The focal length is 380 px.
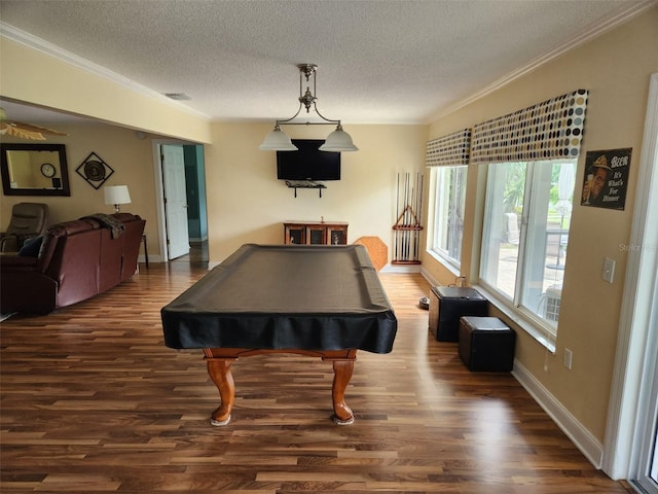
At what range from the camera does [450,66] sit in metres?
2.89

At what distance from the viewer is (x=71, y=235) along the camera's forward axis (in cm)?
412

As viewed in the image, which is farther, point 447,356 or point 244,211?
point 244,211

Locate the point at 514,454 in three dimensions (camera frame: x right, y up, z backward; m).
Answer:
(1.04, -1.16, -2.16)

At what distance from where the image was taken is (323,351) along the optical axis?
225 cm

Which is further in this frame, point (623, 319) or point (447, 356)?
point (447, 356)

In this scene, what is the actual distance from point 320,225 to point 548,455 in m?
4.22

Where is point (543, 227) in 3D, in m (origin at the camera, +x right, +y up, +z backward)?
(1.65, 0.15, -2.97)

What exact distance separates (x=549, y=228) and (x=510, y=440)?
1540 millimetres

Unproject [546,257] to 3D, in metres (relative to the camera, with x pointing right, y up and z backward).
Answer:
(1.67, -0.08, -2.95)

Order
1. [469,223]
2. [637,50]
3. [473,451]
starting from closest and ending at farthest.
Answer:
[637,50]
[473,451]
[469,223]

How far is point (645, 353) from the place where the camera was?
6.16 ft

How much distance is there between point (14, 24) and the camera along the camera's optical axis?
217 centimetres

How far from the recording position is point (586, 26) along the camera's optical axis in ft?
6.84

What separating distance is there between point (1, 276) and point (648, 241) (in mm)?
5409

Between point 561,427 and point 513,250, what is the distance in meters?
1.52

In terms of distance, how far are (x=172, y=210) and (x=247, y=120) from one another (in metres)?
2.29

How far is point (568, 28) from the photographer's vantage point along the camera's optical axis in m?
2.12

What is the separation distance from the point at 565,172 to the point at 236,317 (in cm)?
242

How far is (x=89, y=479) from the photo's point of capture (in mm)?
1979

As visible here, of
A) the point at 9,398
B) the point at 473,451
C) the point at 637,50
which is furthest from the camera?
the point at 9,398

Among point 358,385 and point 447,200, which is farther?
point 447,200

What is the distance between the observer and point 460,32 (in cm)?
220
